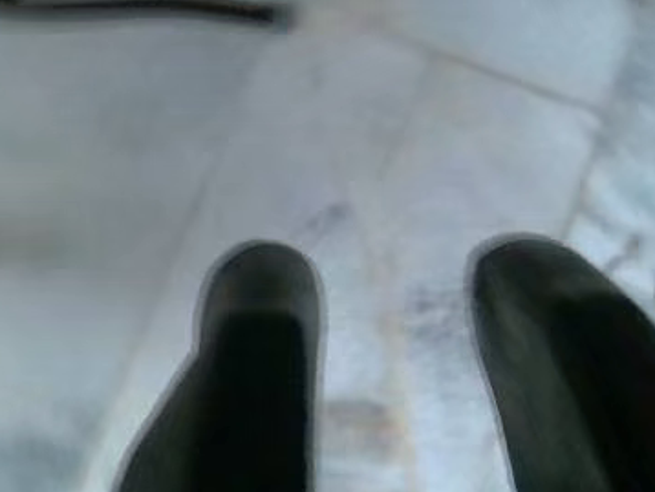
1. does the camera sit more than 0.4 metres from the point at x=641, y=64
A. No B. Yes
B.
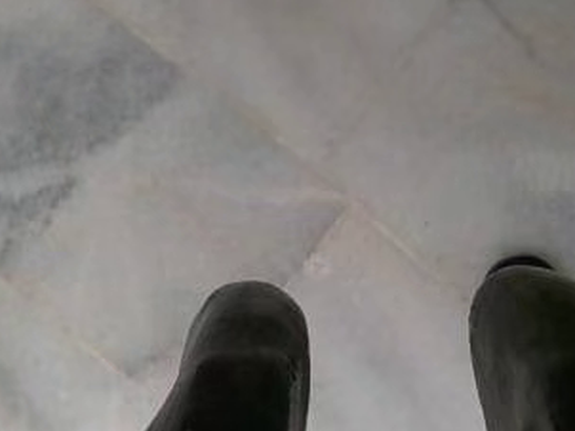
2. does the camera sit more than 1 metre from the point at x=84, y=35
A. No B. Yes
A.
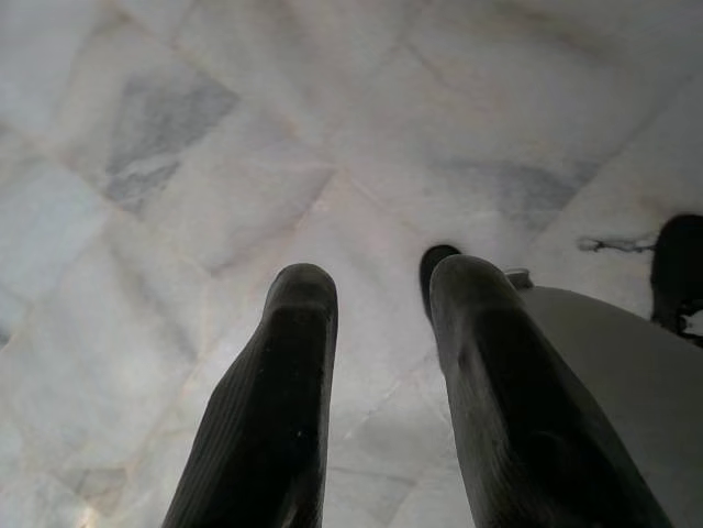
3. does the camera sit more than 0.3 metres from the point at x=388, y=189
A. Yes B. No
A.
